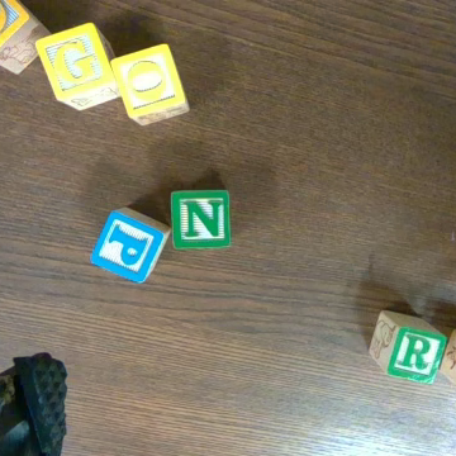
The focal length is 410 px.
After a top-bottom mirror of this image, would the yellow cube at [145, 70] sit in the right or left half?
left
To centre the yellow cube at [145, 70] in the frame, would a right or left pan of the camera help?
left
